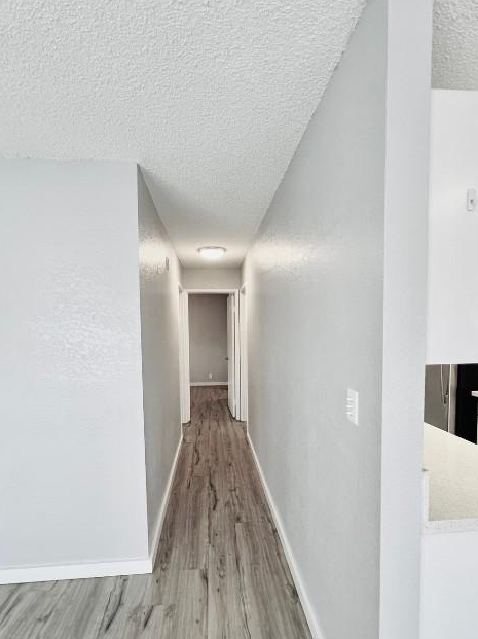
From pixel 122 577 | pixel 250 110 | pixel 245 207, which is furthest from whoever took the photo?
pixel 245 207

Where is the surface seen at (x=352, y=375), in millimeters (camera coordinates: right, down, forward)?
(378, 190, 1172)

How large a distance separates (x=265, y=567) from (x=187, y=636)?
604mm

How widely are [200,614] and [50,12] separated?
248 cm

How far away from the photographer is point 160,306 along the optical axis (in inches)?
115

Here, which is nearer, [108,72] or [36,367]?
[108,72]

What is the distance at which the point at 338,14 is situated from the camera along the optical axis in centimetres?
115

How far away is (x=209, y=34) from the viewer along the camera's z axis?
4.00 ft

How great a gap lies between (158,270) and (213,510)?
6.37 feet

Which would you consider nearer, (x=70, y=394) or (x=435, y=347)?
(x=435, y=347)

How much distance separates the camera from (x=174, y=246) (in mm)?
4079

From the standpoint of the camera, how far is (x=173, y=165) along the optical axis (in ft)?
7.07

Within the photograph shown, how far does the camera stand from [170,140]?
1.87 m

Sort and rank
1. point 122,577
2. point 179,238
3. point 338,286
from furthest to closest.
point 179,238 > point 122,577 > point 338,286

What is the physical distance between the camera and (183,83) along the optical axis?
4.77 feet

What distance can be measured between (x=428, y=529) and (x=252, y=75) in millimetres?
1645

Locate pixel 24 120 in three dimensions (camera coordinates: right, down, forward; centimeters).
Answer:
(-99, -90, 169)

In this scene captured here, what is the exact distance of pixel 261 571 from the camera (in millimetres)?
1949

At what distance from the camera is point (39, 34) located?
1213 mm

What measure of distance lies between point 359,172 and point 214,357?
7535 mm

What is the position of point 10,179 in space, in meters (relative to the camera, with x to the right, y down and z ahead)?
(-1.27, -0.77, 2.02)

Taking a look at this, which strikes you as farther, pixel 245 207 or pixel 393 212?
pixel 245 207

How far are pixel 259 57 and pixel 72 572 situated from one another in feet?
8.81
